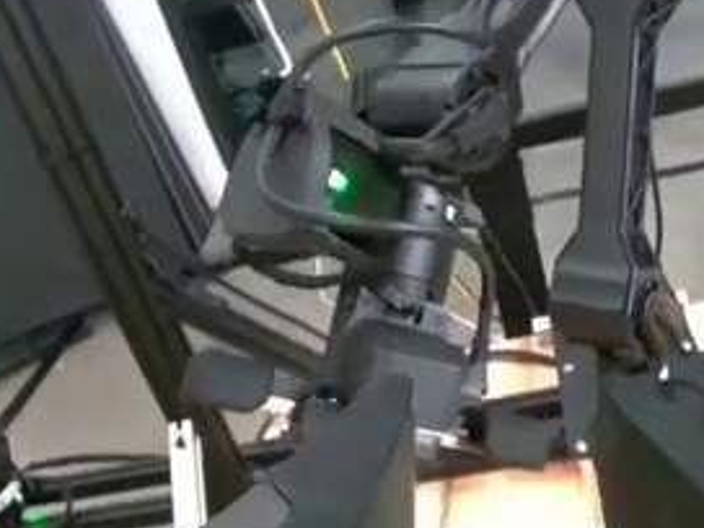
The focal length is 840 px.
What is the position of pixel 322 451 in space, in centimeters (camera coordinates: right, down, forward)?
(-0.3, 1.8, 8.0)

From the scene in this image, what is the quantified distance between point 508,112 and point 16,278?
9.627 feet

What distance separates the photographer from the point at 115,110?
3306 millimetres

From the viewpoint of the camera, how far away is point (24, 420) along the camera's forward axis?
115.67 inches

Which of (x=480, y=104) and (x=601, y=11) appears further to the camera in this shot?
(x=601, y=11)

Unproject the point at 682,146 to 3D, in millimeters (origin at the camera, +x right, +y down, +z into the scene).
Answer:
(1276, -455, 3121)

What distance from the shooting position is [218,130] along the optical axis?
3732 millimetres

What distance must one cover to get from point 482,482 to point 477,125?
1.216 ft

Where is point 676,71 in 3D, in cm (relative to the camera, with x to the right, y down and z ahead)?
(41.4, -24.6, 102.9)

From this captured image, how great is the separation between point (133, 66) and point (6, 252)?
0.952 metres

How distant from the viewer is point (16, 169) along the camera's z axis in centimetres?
299.3

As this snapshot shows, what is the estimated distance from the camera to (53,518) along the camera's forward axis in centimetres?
82.0

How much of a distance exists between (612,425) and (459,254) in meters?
0.360

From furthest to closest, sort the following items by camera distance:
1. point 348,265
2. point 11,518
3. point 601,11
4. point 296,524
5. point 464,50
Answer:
point 11,518, point 601,11, point 464,50, point 348,265, point 296,524

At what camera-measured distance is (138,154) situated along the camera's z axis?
3298mm

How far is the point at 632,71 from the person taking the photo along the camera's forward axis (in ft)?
1.894

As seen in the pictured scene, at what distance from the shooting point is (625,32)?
0.577 meters

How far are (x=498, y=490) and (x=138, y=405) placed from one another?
2.272 metres

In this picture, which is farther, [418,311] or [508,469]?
[508,469]

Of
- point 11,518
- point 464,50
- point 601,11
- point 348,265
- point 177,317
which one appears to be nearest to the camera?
point 348,265

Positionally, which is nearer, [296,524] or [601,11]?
[296,524]

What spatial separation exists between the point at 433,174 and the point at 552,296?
0.805 feet

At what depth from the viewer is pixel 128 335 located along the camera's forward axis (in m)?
0.679
